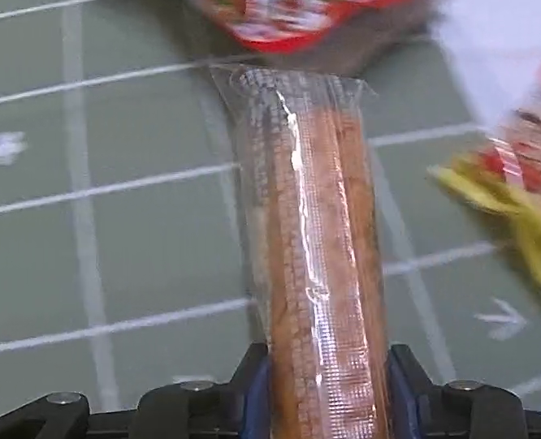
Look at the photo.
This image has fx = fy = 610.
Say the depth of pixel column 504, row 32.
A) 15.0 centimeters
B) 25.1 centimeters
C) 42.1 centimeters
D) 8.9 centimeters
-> B)
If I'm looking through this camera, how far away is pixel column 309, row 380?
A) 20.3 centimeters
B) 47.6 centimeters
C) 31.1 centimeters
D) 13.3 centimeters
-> D)
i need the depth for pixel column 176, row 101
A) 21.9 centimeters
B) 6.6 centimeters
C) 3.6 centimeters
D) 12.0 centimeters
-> A)
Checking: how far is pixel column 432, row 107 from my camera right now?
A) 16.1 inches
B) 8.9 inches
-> B)
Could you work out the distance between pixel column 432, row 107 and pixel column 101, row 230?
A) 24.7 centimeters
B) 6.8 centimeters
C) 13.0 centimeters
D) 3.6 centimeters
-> C)
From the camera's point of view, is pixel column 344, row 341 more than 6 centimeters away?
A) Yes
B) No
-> A)
